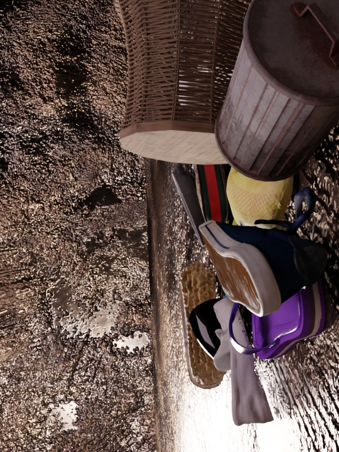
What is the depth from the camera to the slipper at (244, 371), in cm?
95.1
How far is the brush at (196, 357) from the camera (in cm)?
123.1
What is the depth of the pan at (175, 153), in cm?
123.0
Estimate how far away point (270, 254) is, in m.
0.666
